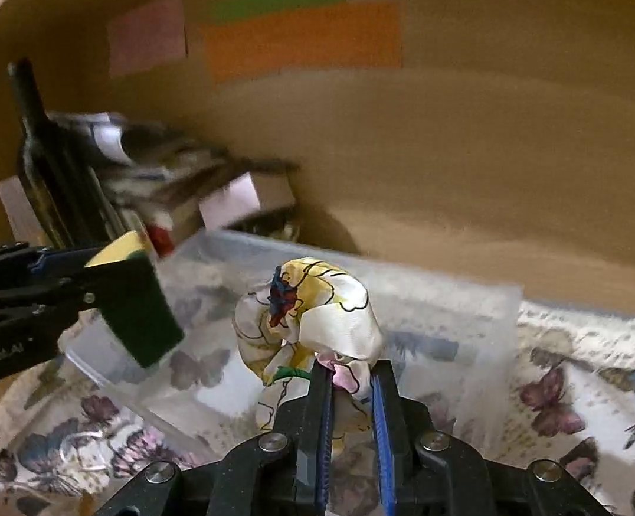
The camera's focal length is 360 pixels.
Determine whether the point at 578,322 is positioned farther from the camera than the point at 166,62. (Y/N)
N.
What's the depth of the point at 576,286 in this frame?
It's about 31 cm away.
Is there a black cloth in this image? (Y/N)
N.
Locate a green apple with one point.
I don't see the green apple anywhere in the frame.
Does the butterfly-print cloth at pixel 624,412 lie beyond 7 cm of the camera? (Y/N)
Y.
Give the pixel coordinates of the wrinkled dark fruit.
I don't see any wrinkled dark fruit in this image.
